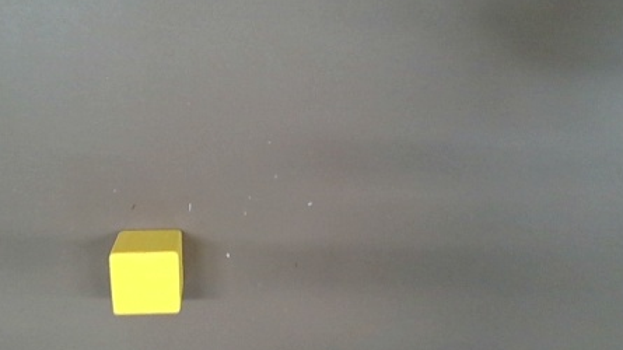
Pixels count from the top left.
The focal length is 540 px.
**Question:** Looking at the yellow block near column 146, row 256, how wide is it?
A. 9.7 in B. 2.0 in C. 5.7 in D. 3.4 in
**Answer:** B

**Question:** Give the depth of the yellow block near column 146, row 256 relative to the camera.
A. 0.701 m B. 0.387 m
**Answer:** B

